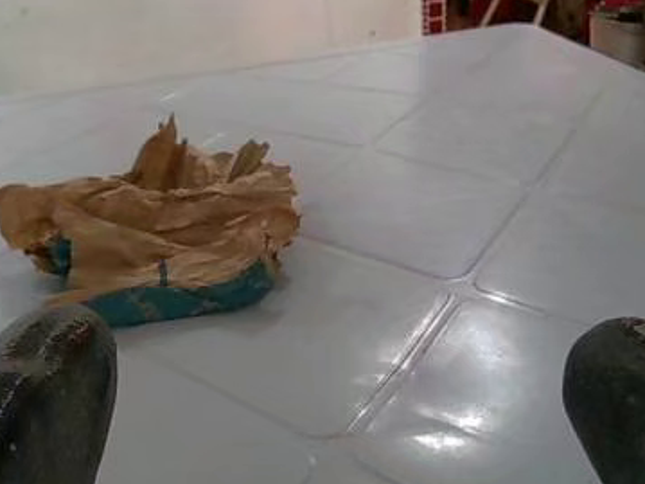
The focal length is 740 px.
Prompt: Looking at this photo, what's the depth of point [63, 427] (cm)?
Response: 7.8

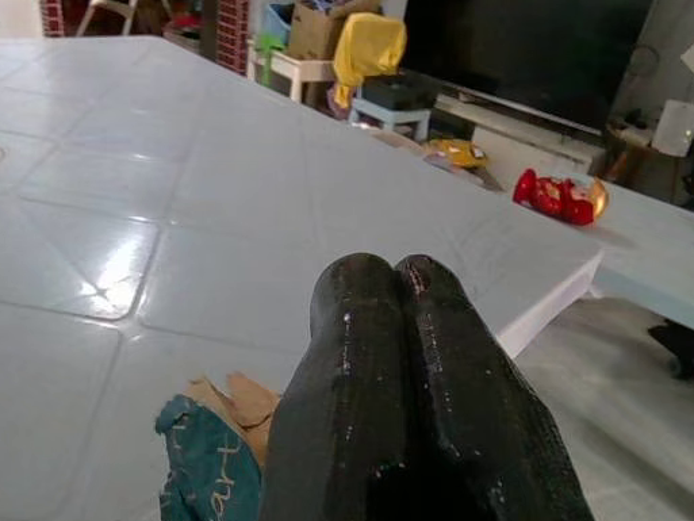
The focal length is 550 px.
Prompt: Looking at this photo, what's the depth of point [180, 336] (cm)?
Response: 31.9

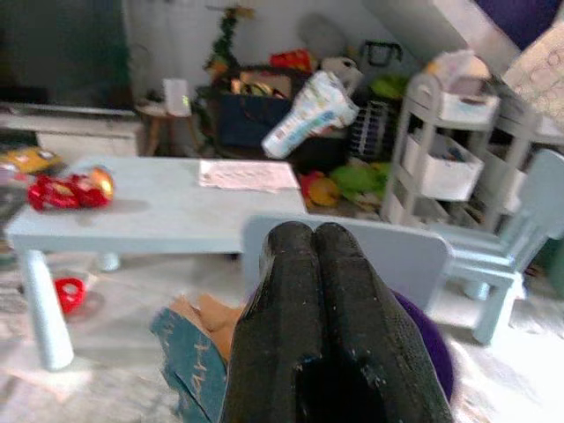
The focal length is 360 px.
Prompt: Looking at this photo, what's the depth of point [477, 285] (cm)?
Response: 140.8

